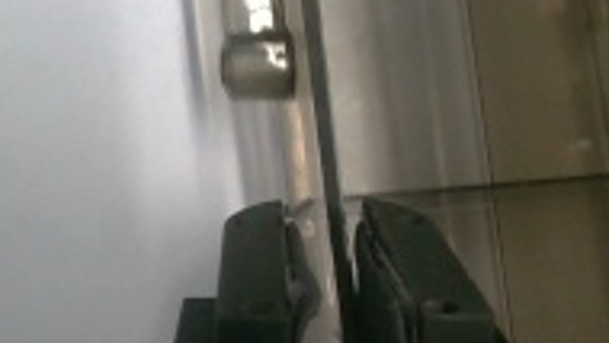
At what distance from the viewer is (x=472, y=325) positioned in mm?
73

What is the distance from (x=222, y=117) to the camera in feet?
0.43

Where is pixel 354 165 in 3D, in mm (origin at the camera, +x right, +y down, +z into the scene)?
(8, -1, 121)

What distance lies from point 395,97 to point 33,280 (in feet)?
0.23

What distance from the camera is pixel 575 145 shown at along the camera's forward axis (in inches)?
5.28

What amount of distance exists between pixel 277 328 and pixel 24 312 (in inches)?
2.53

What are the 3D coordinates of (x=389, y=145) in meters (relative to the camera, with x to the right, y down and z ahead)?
(0.015, -0.004, 0.123)

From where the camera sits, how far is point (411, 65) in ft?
0.42

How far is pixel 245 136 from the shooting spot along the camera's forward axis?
0.423 feet

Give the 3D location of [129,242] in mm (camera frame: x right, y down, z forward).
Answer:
(-32, 13, 124)

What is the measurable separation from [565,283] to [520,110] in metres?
0.03

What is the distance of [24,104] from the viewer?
124mm

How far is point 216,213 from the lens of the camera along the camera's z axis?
4.98 inches

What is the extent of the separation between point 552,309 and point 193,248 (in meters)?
0.07

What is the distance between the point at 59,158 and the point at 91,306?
0.089 ft

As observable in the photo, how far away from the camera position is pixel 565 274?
0.13m

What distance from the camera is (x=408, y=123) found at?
4.94 inches
